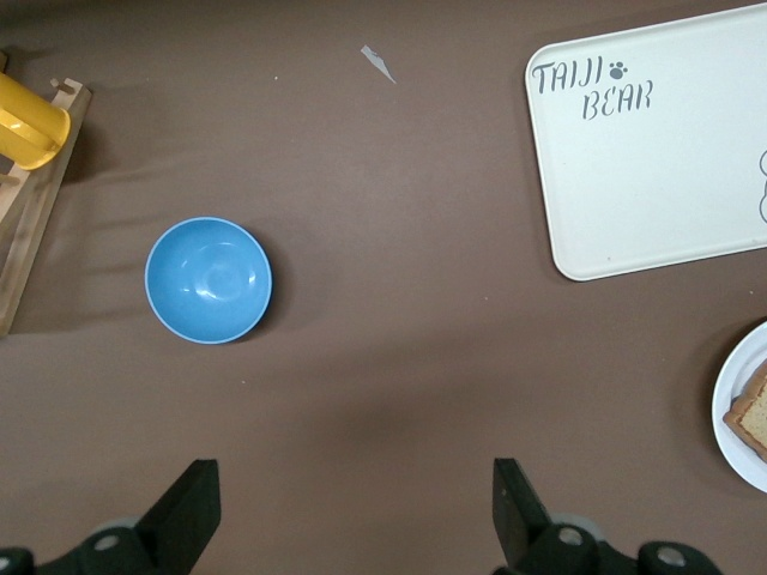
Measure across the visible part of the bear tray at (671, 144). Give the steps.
True size ~ 26.8 cm
Edge pixels: (640, 27), (684, 263)
Apparent size = sqrt((684 - 640)**2 + (263 - 27)**2) = 240 px
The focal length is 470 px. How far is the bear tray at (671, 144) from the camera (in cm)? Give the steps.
Depth = focal length * true size / apparent size = 470 * 26.8 / 240 = 52.5 cm
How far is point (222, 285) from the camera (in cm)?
52.6
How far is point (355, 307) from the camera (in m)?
0.537
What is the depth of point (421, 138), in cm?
52.3
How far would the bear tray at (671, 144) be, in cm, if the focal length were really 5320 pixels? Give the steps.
Depth = focal length * true size / apparent size = 5320 * 26.8 / 240 = 594.1 cm
